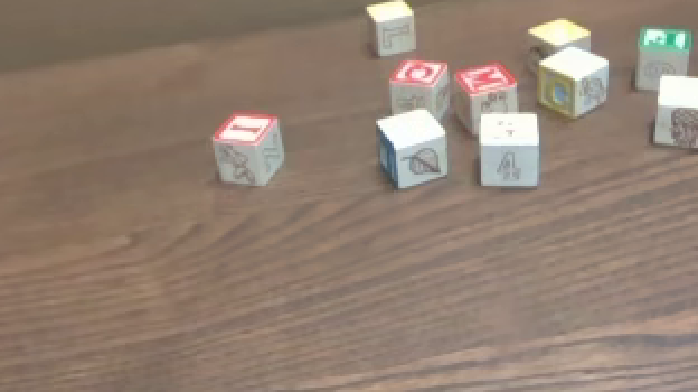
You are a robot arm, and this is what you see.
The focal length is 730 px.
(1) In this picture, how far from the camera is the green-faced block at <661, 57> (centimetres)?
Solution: 45.0 cm
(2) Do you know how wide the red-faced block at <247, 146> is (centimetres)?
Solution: 3.9 cm
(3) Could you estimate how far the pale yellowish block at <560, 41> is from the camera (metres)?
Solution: 0.472 m
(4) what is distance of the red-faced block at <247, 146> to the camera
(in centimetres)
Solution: 41.0 cm
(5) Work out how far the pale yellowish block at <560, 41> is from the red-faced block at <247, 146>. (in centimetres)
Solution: 21.4 cm
